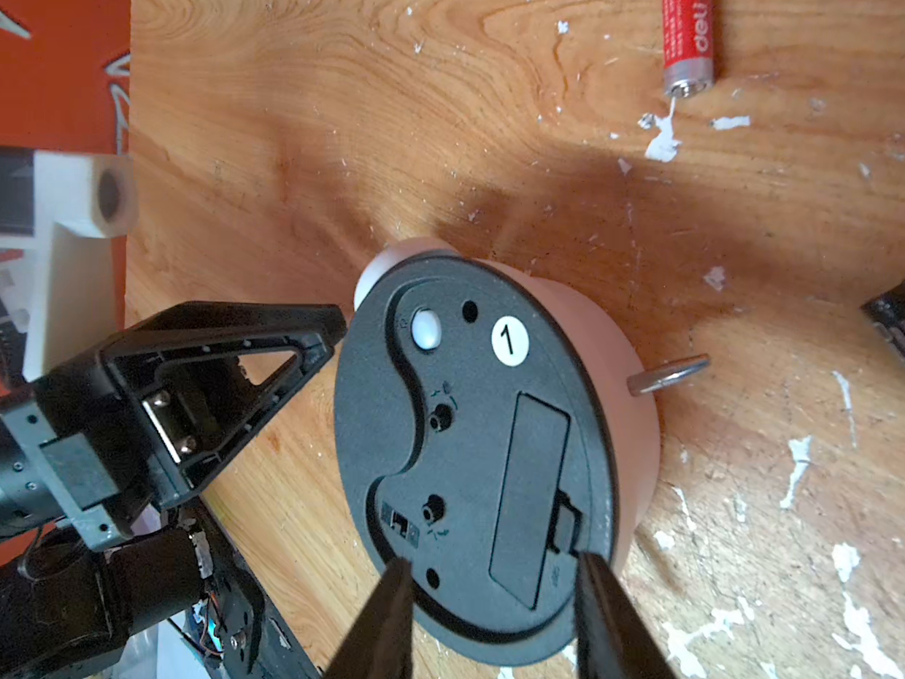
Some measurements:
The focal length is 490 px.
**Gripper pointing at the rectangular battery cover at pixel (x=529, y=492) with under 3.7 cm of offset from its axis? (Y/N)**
Y

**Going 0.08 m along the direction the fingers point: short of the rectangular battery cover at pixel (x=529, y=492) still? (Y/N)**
N

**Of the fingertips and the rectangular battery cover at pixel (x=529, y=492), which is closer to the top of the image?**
the rectangular battery cover at pixel (x=529, y=492)

